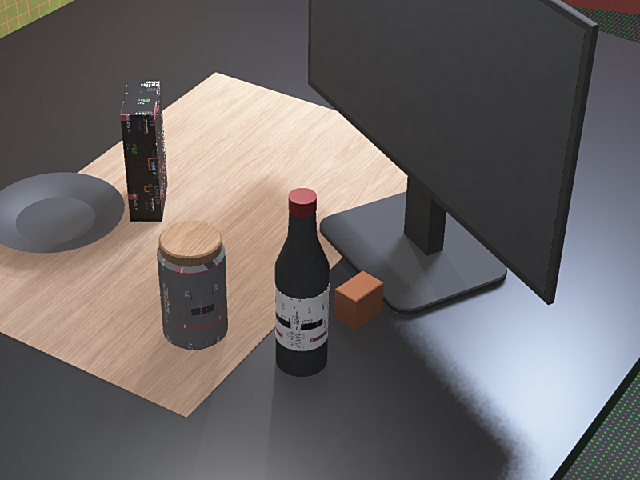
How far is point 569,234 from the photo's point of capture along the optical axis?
1665mm

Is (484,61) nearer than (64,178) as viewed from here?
Yes

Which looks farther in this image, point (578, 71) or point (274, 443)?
point (274, 443)

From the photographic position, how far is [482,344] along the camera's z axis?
1486 millimetres

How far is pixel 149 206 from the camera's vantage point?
1656 mm

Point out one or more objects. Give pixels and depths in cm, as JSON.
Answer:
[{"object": "bottle", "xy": [302, 291], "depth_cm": 136.1}, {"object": "plate", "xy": [58, 212], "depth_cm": 167.9}]

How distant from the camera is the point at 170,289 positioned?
1415 mm

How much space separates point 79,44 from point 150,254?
59.3 centimetres

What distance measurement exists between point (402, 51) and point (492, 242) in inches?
10.00

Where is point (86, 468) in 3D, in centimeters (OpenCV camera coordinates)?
(-24.5, 24.0, 132.0)

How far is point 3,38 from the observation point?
2.08 meters

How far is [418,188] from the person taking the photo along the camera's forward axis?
5.161ft

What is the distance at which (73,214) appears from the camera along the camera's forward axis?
1676 mm

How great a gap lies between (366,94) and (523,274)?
346 mm

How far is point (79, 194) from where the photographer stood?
1.71 meters

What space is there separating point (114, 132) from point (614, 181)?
2.379ft

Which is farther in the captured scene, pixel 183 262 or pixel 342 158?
pixel 342 158

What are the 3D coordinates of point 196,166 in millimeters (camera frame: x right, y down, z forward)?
(-175, -105, 1781)
